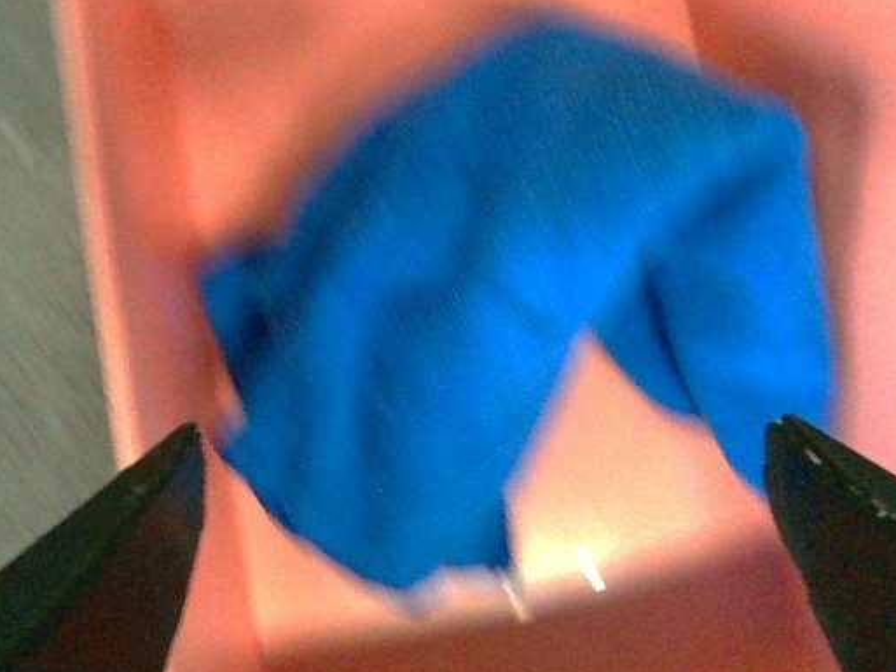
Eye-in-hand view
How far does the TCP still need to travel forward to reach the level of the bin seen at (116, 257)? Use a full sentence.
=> Along the gripper's pointing direction, the bin seen at (116, 257) lies ahead of the fingertips by 9.4 centimeters.
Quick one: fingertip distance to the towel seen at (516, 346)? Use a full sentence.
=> Right now, the towel seen at (516, 346) is 11.4 centimeters from the gripper tips.
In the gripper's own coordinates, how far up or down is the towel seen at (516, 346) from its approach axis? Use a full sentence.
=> The TCP, moving up or down in the gripper's frame to center on the towel seen at (516, 346), needs to go 5.3 centimeters down.
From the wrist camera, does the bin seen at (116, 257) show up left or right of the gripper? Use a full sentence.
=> In the photo, the bin seen at (116, 257) is found to the left of the gripper.
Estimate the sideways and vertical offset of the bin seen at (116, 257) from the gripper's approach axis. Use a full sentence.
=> The sideways and vertical offset from the gripper's axis to the bin seen at (116, 257) is 9.0 centimeters left and 2.0 centimeters down.
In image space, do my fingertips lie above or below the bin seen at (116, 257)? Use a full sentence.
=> The fingertips appear below the bin seen at (116, 257) in the 2D image.
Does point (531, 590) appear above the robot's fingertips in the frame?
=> No.
